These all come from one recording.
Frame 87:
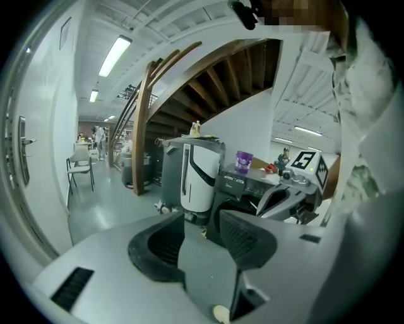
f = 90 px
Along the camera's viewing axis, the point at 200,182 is 107.5 cm out.
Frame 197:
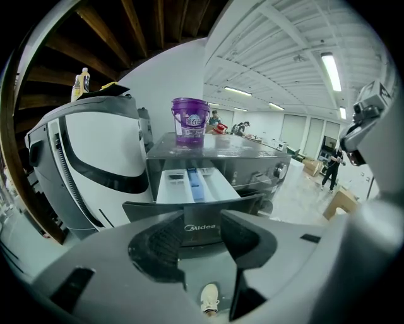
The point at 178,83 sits 132.2 cm from the camera.
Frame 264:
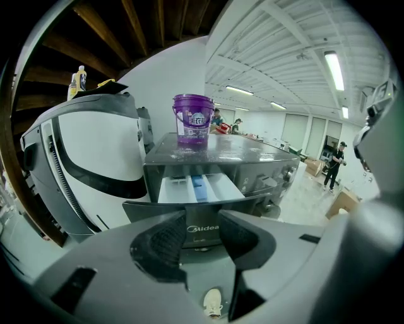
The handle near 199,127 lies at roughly 35.9 cm from the camera.
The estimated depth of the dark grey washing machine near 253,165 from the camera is 23.7 cm.
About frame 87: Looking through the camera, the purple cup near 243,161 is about 89.4 cm away.
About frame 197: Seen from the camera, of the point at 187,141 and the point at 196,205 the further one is the point at 187,141.
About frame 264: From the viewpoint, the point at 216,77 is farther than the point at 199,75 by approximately 155.6 cm.
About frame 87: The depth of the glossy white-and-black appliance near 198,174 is 106.8 cm.
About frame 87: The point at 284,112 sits 266.5 cm from the camera.
